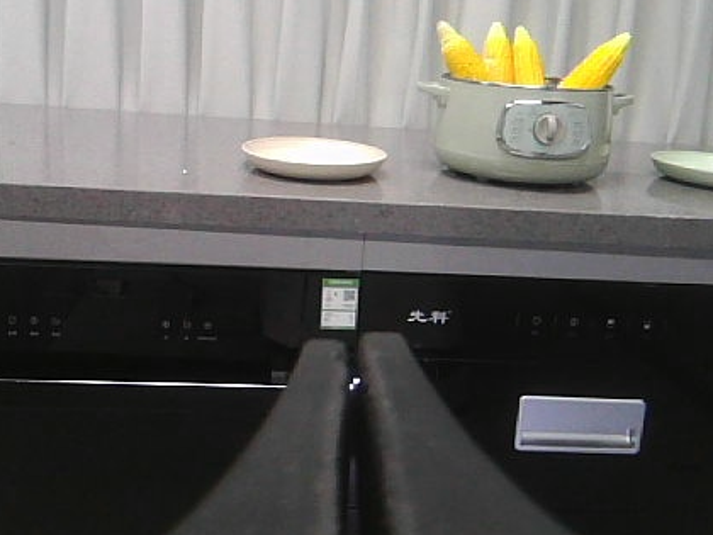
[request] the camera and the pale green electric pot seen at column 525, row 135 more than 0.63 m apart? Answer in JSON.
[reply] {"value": true}
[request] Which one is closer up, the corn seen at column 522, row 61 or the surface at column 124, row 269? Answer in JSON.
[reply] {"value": "surface at column 124, row 269"}
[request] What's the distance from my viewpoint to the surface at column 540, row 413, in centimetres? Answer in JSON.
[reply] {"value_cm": 107.3}
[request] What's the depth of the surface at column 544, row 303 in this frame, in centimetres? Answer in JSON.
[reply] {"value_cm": 102.8}
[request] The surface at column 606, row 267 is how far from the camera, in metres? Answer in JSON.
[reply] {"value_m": 1.018}
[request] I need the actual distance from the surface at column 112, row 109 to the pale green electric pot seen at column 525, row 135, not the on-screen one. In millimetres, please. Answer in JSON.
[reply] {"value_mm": 818}
